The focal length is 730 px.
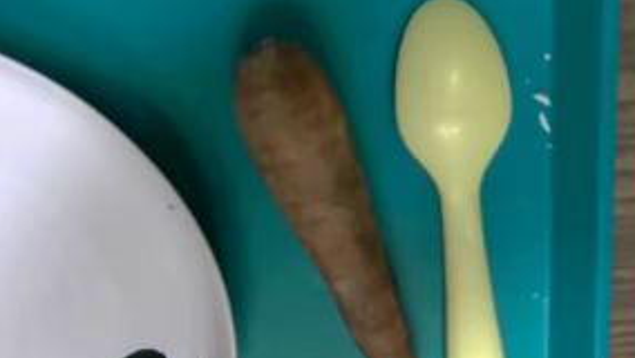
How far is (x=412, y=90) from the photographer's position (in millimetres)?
204

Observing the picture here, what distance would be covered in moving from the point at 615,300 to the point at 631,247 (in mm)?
20

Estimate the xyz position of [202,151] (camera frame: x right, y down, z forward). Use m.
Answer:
(-0.032, -0.008, 0.220)

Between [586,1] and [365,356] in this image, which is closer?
[586,1]

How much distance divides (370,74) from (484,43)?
34 mm

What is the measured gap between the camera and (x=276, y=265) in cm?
23.0

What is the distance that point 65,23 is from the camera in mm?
210

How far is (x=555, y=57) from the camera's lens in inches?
8.16

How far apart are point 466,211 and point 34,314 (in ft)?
0.429

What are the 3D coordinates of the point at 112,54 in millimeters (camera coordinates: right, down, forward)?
(-54, -34, 212)

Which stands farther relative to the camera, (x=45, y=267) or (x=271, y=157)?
(x=45, y=267)

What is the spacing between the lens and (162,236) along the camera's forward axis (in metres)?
0.218

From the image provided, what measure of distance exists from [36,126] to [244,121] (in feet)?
0.185

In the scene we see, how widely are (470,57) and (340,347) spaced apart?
10.2 centimetres

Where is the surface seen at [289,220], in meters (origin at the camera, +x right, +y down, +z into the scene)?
(-0.007, 0.011, 0.206)

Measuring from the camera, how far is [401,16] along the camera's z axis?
0.672ft

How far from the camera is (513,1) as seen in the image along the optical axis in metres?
0.203

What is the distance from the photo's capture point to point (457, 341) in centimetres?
23.2

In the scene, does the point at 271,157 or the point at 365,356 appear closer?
the point at 271,157

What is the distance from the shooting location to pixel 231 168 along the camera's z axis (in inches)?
8.70

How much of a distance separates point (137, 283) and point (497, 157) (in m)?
0.113
